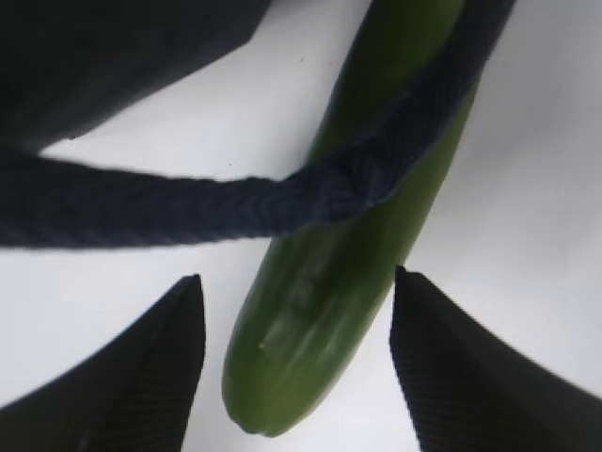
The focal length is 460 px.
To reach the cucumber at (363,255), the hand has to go right.
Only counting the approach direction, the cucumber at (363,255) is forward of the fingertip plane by 2cm.
